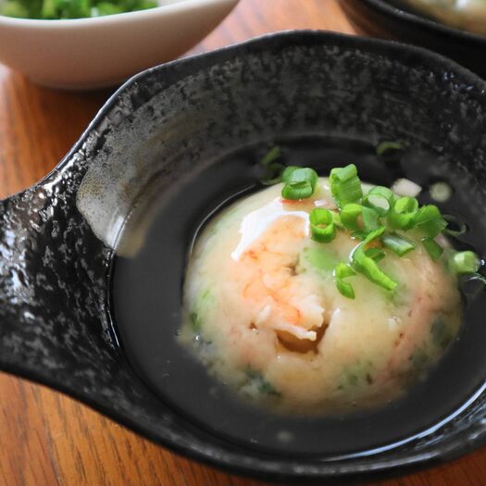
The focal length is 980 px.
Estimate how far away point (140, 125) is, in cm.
26.9
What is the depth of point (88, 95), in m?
0.34
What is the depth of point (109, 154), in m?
0.26
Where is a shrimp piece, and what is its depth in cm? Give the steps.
Pixel: (280, 285)
Endpoints: (266, 230), (299, 350)
Size in pixels = sqrt((299 - 266)**2 + (350 - 230)**2) = 124 px
Physical size ~ 3.2 cm
Distance = focal length * physical size / size in pixels = 980 * 3.2 / 124 = 25.3 cm
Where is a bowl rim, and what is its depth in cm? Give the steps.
Pixel: (375, 460)
Endpoints: (338, 479), (393, 43)
Size in pixels = sqrt((393 - 338)**2 + (479 - 43)**2) = 439 px
Physical size ~ 9.2 cm
Distance = focal length * physical size / size in pixels = 980 * 9.2 / 439 = 20.5 cm
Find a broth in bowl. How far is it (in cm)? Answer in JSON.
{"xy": [298, 305], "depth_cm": 24.6}
